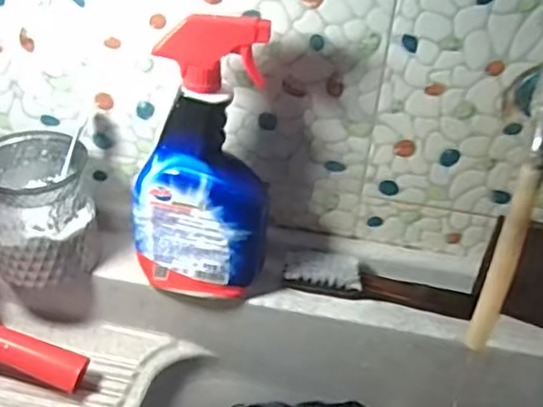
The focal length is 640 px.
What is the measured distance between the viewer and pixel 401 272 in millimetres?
682

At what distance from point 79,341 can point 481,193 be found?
436 millimetres

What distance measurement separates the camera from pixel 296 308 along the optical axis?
0.634 m

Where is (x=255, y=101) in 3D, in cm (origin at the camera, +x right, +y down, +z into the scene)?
(-1.5, -9.6, 60.5)

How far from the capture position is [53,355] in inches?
23.82

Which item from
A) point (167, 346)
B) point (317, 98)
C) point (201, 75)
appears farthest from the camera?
point (167, 346)

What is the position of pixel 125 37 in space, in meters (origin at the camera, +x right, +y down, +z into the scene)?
(-0.134, -0.153, 0.594)

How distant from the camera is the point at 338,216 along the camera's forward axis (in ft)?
2.197

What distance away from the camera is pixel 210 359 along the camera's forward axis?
69.2 cm

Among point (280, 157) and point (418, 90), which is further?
point (280, 157)

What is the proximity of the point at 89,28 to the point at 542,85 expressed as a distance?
395mm

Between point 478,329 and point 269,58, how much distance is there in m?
0.297

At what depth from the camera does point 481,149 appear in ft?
1.938

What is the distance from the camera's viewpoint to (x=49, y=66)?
62.6 cm

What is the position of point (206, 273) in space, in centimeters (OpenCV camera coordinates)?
(-6.2, 6.7, 61.6)

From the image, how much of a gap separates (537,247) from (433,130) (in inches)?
6.37

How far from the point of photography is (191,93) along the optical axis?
1.738 ft

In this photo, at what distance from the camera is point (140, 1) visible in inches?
22.47

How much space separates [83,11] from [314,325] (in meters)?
0.368

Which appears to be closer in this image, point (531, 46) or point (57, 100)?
point (531, 46)

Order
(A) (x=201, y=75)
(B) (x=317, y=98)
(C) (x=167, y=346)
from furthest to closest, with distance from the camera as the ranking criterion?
1. (C) (x=167, y=346)
2. (B) (x=317, y=98)
3. (A) (x=201, y=75)

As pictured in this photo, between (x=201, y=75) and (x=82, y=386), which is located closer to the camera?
(x=201, y=75)

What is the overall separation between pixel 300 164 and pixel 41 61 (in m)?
0.271
